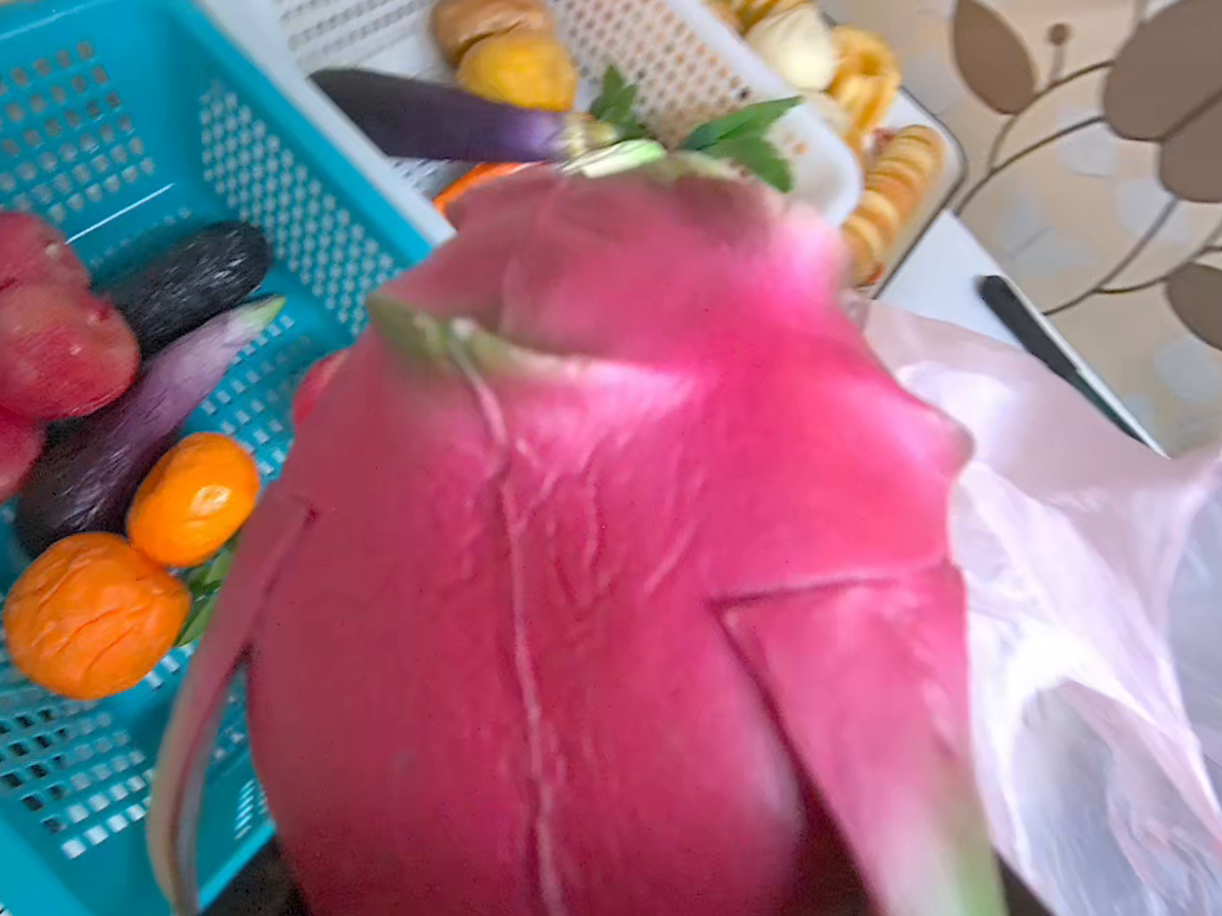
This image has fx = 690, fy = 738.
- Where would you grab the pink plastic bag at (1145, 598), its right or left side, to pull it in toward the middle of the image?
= left
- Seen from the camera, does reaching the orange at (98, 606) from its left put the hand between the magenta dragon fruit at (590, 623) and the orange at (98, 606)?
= no
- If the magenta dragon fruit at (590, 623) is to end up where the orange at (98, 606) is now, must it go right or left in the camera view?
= left
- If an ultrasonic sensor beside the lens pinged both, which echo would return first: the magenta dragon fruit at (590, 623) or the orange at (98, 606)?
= the magenta dragon fruit
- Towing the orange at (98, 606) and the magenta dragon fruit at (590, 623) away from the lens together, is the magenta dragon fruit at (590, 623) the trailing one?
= yes
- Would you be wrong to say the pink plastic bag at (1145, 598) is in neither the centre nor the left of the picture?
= no
